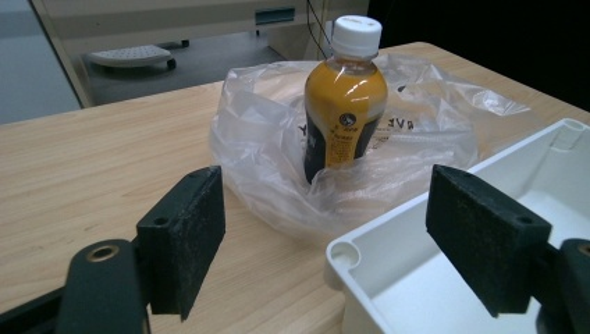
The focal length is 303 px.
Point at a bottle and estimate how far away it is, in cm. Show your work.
Position in the image: (347, 97)
Edge pixels: (304, 98), (385, 100)
Size in the image = √((385 - 304)² + (100 - 98)²) = 81 px
Actual size ≈ 5.5 cm
Depth = focal length · actual size / size in the image = 303 · 5.5 / 81 = 20.6 cm
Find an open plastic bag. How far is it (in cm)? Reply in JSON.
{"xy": [279, 152], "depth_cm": 23.8}
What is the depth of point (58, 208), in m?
0.272
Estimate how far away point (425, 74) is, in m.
0.349
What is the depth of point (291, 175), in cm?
23.3
